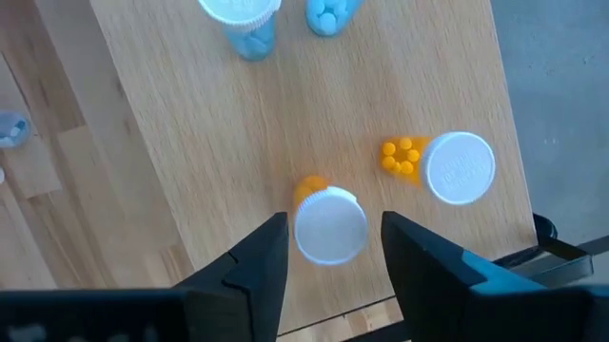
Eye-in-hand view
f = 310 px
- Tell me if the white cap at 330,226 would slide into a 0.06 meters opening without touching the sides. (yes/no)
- yes
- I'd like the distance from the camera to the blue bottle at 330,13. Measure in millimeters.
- 145 millimeters
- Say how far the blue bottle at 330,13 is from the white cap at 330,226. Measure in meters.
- 0.101 meters
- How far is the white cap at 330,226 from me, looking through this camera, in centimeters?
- 10.8 centimeters
